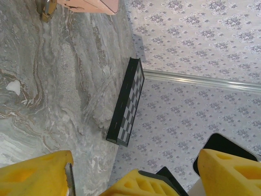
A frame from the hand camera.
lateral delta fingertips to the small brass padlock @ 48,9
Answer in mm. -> left 120
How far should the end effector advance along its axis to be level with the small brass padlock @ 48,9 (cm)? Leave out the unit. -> 18.1
